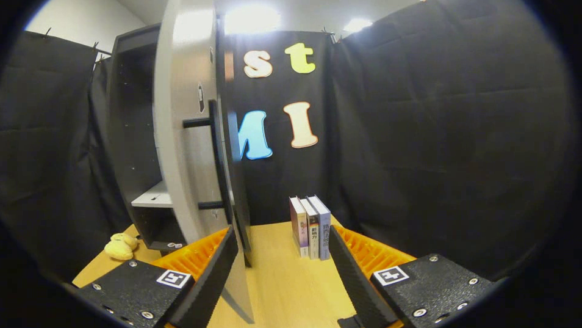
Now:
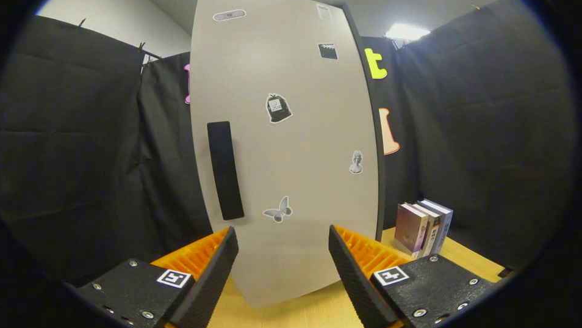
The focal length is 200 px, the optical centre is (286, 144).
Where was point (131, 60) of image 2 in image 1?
[85, 59]
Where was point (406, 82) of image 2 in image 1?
[336, 76]
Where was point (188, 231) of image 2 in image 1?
[126, 212]
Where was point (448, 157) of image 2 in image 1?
[367, 154]
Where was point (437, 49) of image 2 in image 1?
[369, 43]
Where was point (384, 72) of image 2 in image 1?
[312, 66]
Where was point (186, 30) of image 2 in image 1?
[146, 20]
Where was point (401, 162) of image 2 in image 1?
[318, 156]
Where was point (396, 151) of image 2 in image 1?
[312, 144]
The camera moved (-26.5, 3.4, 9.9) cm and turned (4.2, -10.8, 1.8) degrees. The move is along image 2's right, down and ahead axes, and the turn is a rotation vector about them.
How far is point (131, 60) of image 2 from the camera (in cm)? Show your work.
Same point in image 1: (85, 59)
Lens distortion: too large to triangulate
Estimated depth ≈ 95.4 cm
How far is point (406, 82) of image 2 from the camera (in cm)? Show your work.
Same point in image 1: (336, 76)
Lens distortion: too large to triangulate
Estimated depth ≈ 113.9 cm
